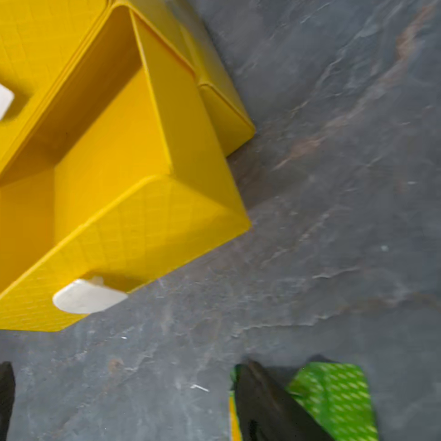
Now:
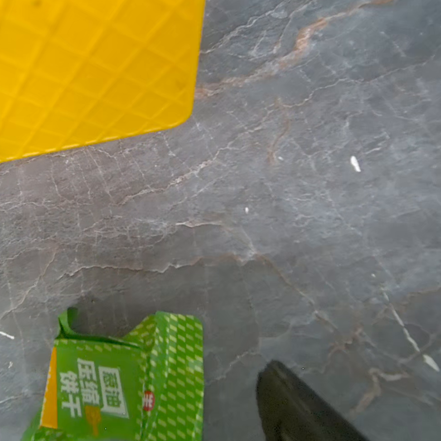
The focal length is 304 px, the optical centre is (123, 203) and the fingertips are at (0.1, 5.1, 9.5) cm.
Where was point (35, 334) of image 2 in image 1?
[221, 387]
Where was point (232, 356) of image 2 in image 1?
[406, 403]
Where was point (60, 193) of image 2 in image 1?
[213, 271]
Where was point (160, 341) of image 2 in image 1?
[319, 390]
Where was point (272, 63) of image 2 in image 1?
[375, 85]
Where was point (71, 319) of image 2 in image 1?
[239, 375]
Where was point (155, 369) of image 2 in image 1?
[320, 415]
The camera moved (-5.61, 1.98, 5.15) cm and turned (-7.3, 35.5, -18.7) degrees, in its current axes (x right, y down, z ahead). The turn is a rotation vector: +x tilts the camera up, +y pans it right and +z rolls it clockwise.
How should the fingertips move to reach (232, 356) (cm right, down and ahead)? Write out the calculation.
Match in image 1: (406, 403)
Lens distortion: small
Without the rotation = (406, 403) rotated by (7.3, -35.5, 18.7) degrees = (110, 347)
Disparity in x = 110 - 232 = -122 px
Pixels from centre = 110 - 123 = -13 px
Depth = (focal length * move right - pixels from centre * move ahead) / disparity = (304 * (-5.61) - (-13) * 5.15) / (-122) = (-1705.44 - (-66.95)) / (-122) = -1638.49 / (-122) = 13.4 cm
Right of the camera ≈ 4.8 cm
Down from the camera ≈ 6.3 cm
Offset = (right, down, depth) - fingertips = (4.8, 6.3, 13.4) - (0.1, 5.1, 9.5) = (4.7, 1.2, 3.9) cm
Would closing now pinch that exact spot? no
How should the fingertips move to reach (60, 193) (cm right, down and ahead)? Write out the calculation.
Match in image 1: (213, 271)
Lens distortion: small
Without the rotation = (213, 271) rotated by (7.3, -35.5, 18.7) degrees = (1, 226)
Disparity in x = 1 - 60 = -59 px
Pixels from centre = 1 - 123 = -122 px
Depth = (focal length * move right - pixels from centre * move ahead) / disparity = (304 * (-5.61) - (-122) * 5.15) / (-59) = (-1705.44 - (-628.3)) / (-59) = -1077.14 / (-59) = 18.3 cm
Right of the camera = (x - centre x) * depth / focal length = (60 - 123) * 18.3 / 304 = -3.8 cm
Down from the camera = (y - centre y) * depth / focal length = (193 - 203) * 18.3 / 304 = -0.6 cm
Offset = (right, down, depth) - fingertips = (-3.8, -0.6, 18.3) - (0.1, 5.1, 9.5) = (-3.9, -5.7, 8.8) cm
Would closing now pinch that exact spot? no
